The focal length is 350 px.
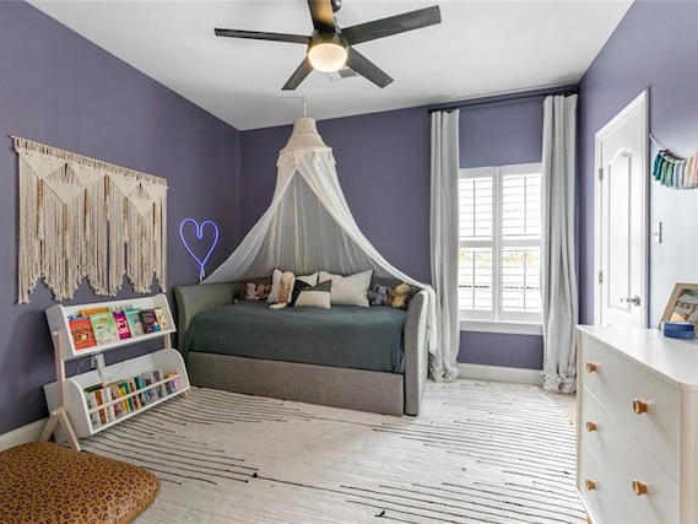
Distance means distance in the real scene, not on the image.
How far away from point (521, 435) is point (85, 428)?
110 inches

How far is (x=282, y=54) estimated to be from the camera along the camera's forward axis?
268 cm

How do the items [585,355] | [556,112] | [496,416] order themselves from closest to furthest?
[585,355] < [496,416] < [556,112]

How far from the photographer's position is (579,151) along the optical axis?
3.16 metres

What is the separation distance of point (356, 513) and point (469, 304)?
94.8 inches

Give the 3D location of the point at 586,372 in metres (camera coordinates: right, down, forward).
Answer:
(1.00, 0.47, 1.53)

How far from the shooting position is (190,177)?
11.5 feet

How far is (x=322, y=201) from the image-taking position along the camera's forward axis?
317cm

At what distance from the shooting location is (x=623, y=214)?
235 centimetres

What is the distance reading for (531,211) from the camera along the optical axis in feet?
11.2

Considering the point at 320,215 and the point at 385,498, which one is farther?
the point at 320,215

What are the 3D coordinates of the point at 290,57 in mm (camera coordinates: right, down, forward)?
(-472, -1614, 2725)

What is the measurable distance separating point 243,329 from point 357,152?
226cm

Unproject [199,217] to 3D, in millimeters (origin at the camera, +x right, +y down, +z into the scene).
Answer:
(-1606, -473, 3644)

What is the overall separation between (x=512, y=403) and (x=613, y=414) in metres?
1.79

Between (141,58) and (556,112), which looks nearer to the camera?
(141,58)

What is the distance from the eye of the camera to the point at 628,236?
2.27 meters

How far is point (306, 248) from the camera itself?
3562 mm

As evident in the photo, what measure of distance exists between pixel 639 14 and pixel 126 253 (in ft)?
12.5

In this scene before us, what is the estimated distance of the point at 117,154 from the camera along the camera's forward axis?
2.69 metres

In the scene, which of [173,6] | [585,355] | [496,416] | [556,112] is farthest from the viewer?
[556,112]

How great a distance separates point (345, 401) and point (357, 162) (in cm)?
249
